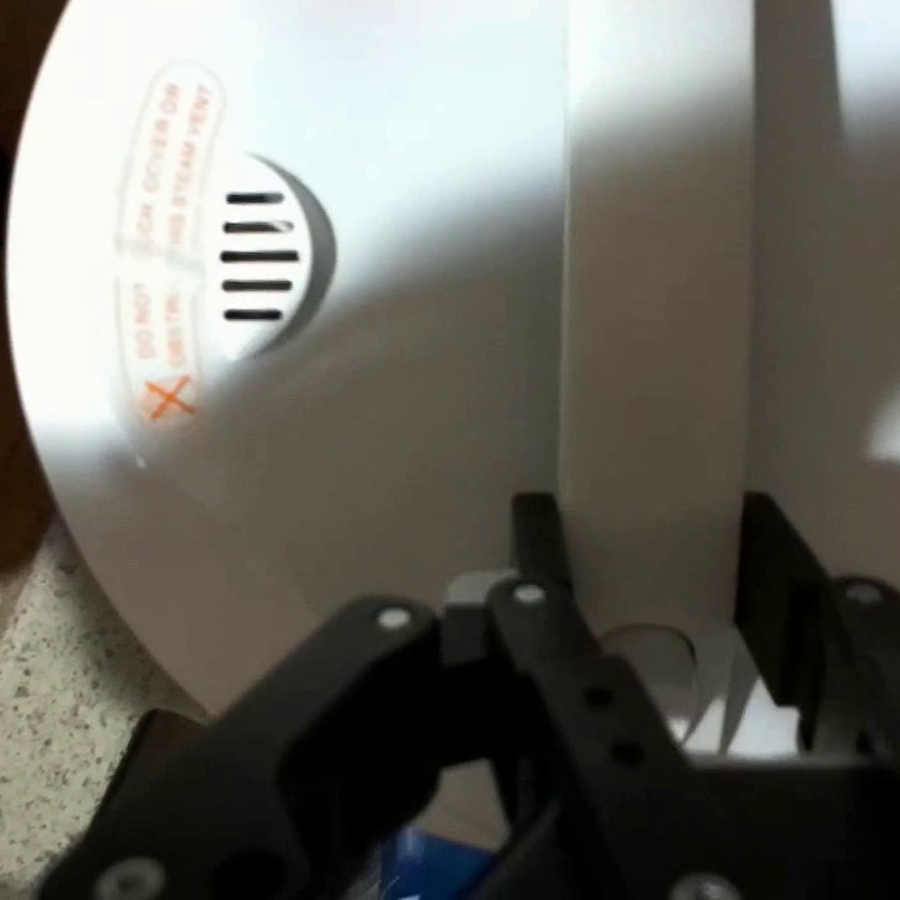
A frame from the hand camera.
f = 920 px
[INFO] the small slotted vent located at (263, 241) major axis length: 37 mm
[INFO] the small slotted vent located at (263, 241) width estimate: 19 mm
